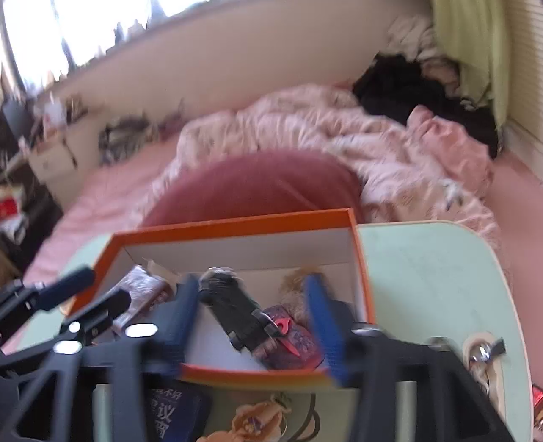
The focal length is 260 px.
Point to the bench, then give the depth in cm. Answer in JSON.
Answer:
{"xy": [431, 264], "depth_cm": 23.2}

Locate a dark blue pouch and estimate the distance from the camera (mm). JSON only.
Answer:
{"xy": [173, 416], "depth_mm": 148}

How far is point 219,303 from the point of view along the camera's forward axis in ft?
0.53

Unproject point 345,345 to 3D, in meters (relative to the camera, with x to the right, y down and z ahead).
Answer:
(0.023, 0.037, 0.070)

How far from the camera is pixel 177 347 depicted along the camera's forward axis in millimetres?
66

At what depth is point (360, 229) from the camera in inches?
12.01

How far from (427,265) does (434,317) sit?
0.06 metres

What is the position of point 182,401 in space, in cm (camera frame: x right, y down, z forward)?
(-6.6, 14.2, 15.9)

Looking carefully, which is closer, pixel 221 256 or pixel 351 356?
pixel 351 356

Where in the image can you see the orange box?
(237, 221)

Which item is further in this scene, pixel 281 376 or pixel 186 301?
pixel 281 376

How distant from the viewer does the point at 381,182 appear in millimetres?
411

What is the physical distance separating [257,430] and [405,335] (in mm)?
140

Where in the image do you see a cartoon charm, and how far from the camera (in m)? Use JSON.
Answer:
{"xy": [241, 429], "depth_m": 0.139}

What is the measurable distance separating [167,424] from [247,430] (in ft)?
0.20

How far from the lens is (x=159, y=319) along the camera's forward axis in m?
0.08

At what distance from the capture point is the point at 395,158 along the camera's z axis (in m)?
0.47

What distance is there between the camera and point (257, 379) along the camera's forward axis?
140mm

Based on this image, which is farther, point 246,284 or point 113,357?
point 246,284

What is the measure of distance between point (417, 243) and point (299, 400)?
200 mm

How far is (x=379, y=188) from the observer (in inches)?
15.75
